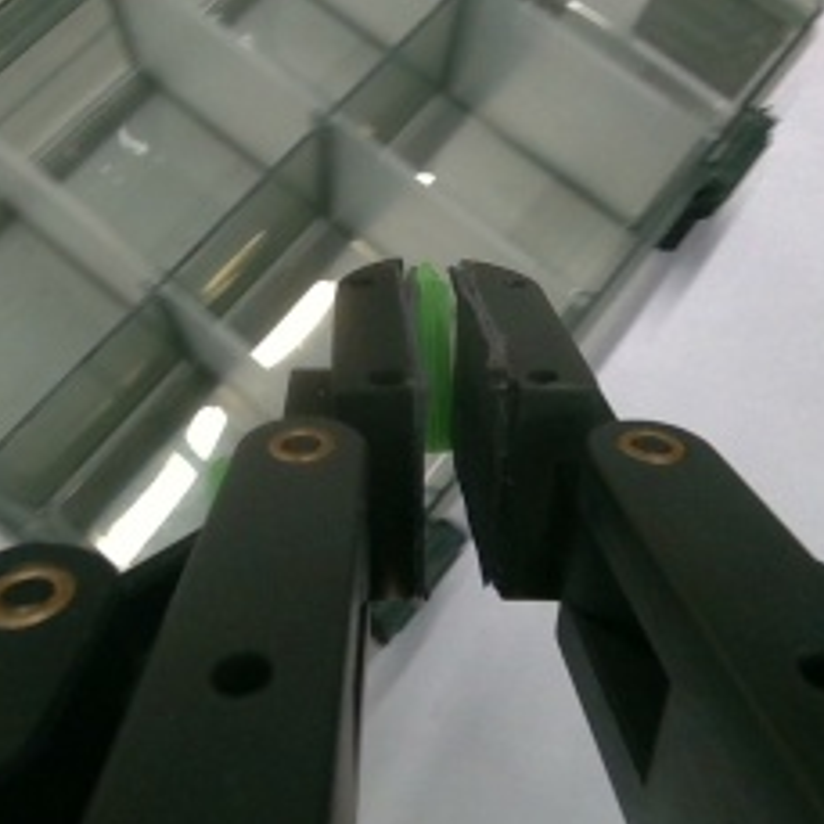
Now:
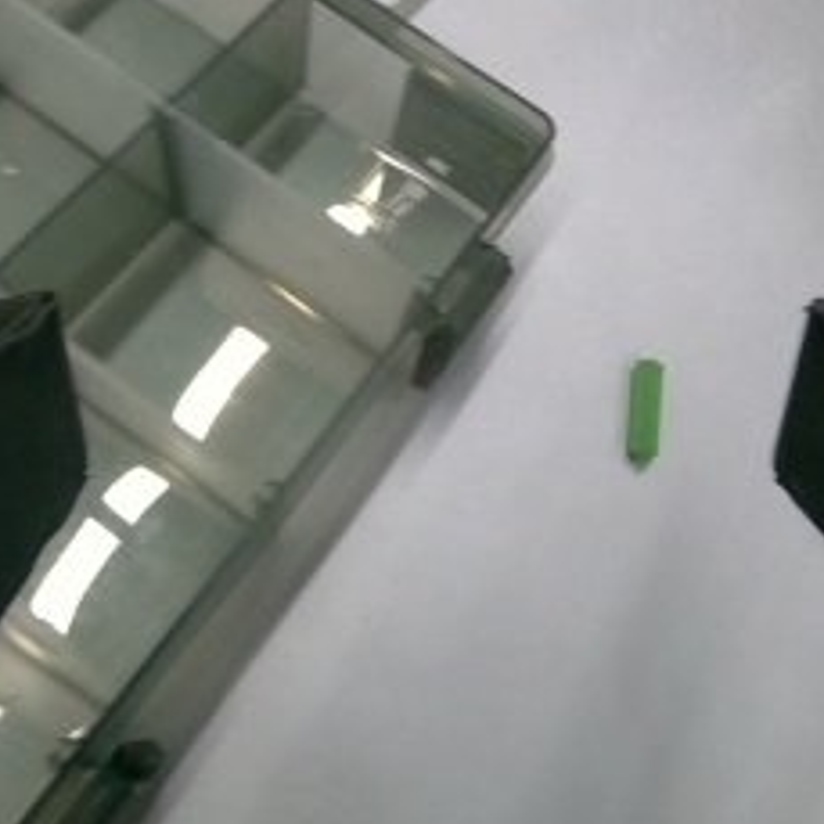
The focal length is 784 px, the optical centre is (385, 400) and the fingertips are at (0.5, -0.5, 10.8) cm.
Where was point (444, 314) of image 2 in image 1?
[718, 168]
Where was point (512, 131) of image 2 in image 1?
[775, 7]
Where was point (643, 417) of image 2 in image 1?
out of view
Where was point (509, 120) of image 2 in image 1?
out of view
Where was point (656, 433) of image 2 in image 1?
out of view
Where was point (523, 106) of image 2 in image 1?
out of view
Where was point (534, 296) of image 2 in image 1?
[764, 178]
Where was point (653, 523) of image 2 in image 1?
out of view
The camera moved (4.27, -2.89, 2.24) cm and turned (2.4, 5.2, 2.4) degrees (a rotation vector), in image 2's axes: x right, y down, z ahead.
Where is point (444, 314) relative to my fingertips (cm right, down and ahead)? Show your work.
Same point in image 1: (718, 168)
Lens distortion: small
Corrected for the turn = (718, 168) rotated by (-2.4, -5.2, -2.4) degrees = (625, 199)
Disparity in x = 625 - 444 = 181 px
Pixels from centre = 625 - 385 = 240 px
Depth = (focal length * move right - pixels from centre * move ahead) / disparity = (784 * 4.27 - 240 * 2.24) / 181 = (3347.68 - 537.6) / 181 = 2810.08 / 181 = 15.5 cm
Right of the camera = (x - centre x) * depth / focal length = (444 - 385) * 15.5 / 784 = 1.2 cm
Down from the camera = (y - centre y) * depth / focal length = (314 - 400) * 15.5 / 784 = -1.7 cm
From the fingertips = (right, down, depth) - fingertips = (1.2, -1.7, 15.5) - (0.5, -0.5, 10.8) = (0.7, -1.2, 4.7) cm
Would closing now pinch that exact spot? no
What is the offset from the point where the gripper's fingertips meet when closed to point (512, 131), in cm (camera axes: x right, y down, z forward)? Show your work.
Same point in image 1: (775, 7)
Lens distortion: small
Corrected for the turn = (775, 7) rotated by (-2.4, -5.2, -2.4) degrees = (668, 48)
Disparity in x = 668 - 512 = 156 px
Pixels from centre = 668 - 385 = 283 px
Depth = (focal length * move right - pixels from centre * move ahead) / disparity = (784 * 4.27 - 283 * 2.24) / 156 = (3347.68 - 633.92) / 156 = 2713.76 / 156 = 17.4 cm
Right of the camera = (x - centre x) * depth / focal length = (512 - 385) * 17.4 / 784 = 2.8 cm
Down from the camera = (y - centre y) * depth / focal length = (131 - 400) * 17.4 / 784 = -6.0 cm
From the fingertips = (right, down, depth) - fingertips = (2.8, -6.0, 17.4) - (0.5, -0.5, 10.8) = (2.3, -5.5, 6.6) cm
Would closing now pinch that exact spot? no
